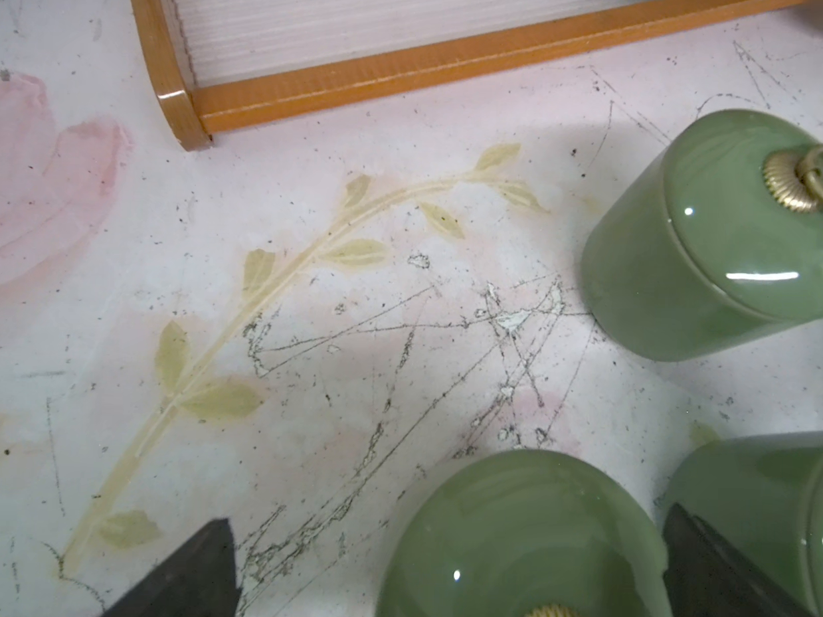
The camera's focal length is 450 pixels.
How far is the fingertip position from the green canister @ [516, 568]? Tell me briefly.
Close to 1.5 centimeters.

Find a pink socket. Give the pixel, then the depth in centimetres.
There isn't a pink socket in this view.

